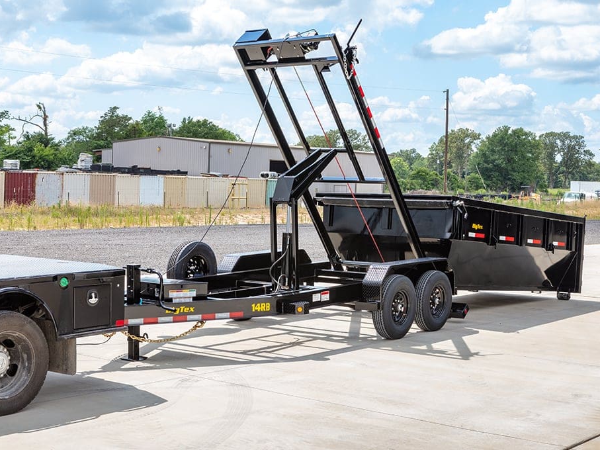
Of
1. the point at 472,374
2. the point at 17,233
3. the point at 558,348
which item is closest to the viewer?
the point at 472,374

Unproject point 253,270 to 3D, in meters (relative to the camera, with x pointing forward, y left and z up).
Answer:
(11.13, 0.58, -0.56)

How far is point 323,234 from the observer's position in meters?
11.8

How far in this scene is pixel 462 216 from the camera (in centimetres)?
1171

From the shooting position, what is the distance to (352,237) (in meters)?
12.9

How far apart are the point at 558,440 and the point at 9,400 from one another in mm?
3857

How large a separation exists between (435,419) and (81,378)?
10.2 ft

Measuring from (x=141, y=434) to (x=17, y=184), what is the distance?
44.6 meters

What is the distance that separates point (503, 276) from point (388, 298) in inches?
141

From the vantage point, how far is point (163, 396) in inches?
283

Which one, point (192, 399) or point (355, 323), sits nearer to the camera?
point (192, 399)

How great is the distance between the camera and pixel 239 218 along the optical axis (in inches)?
1719

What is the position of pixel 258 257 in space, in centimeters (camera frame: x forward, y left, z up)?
(1133, 52, -41)

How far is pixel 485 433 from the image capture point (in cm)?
631

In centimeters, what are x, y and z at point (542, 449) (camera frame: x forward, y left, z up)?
(594, -161, -149)

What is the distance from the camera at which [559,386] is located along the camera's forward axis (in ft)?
26.3

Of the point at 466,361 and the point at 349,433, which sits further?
the point at 466,361

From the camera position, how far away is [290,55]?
10127 millimetres

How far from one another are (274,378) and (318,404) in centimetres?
104

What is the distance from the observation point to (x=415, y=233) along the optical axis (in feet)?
36.3

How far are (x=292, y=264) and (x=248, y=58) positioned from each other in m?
2.45

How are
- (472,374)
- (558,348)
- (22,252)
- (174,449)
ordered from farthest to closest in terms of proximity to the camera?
(22,252), (558,348), (472,374), (174,449)
